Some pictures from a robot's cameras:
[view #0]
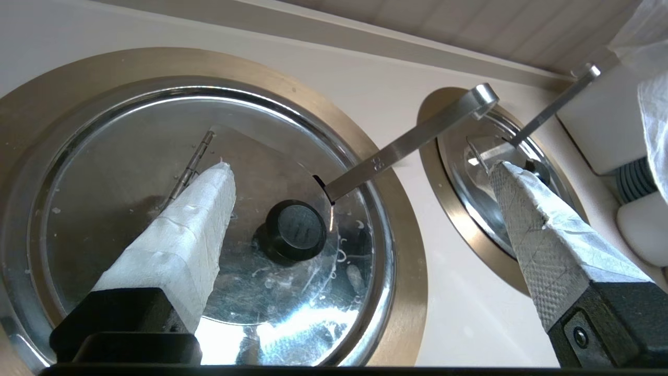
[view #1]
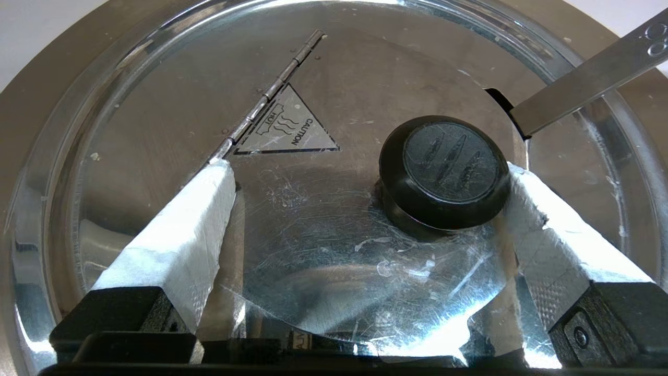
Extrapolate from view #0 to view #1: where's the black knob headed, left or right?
right
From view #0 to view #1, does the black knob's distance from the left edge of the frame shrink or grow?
grow
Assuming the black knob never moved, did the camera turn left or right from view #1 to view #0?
right
